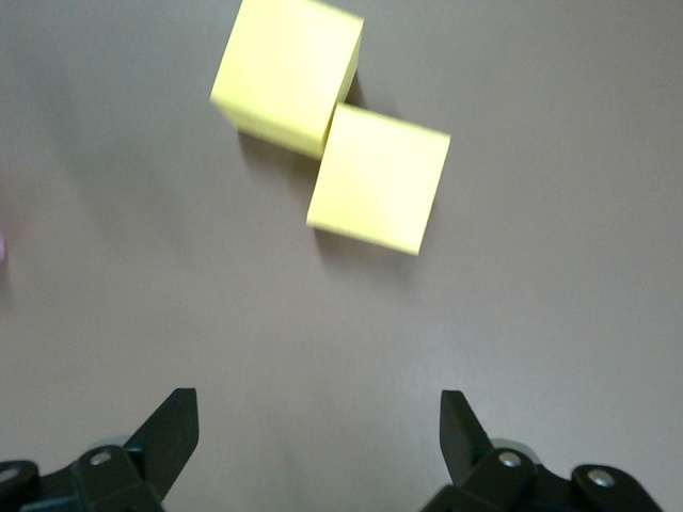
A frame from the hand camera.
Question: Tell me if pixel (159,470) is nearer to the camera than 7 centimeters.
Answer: no

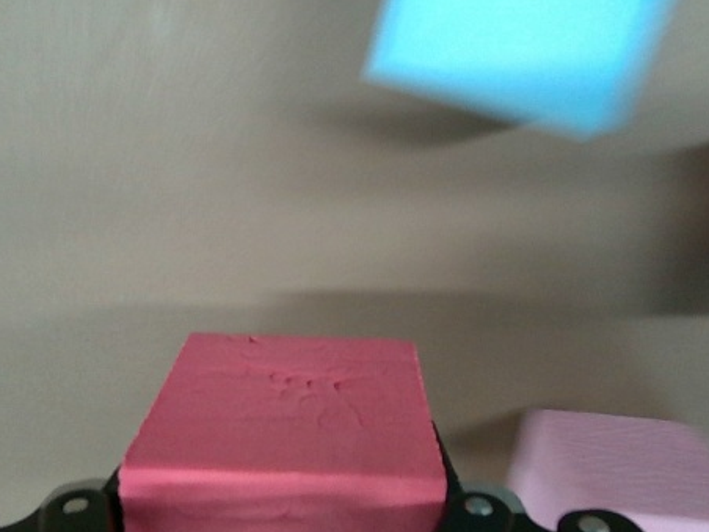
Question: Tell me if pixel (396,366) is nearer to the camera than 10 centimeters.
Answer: no

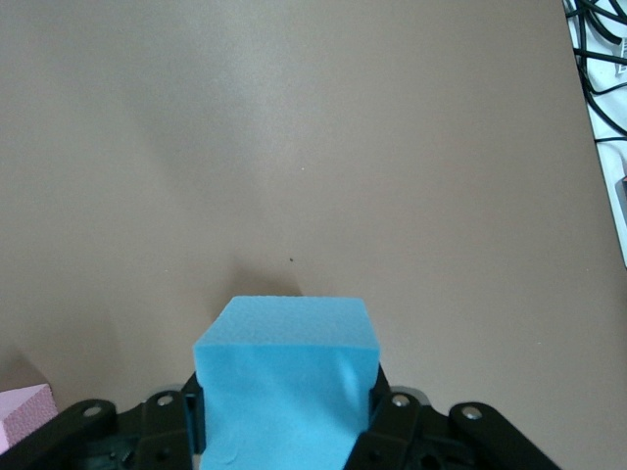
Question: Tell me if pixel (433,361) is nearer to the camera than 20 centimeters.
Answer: no

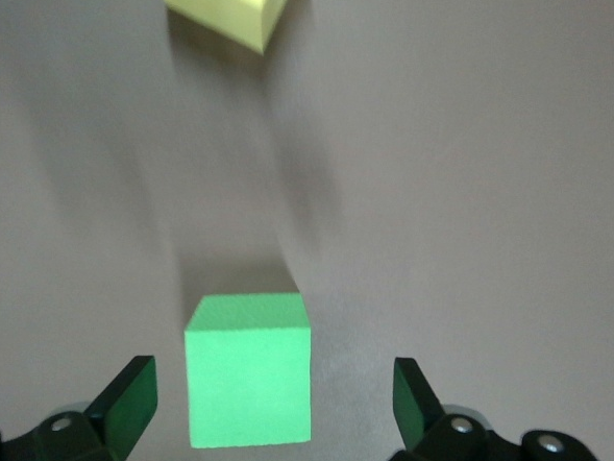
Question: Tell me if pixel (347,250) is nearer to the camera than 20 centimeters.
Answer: no

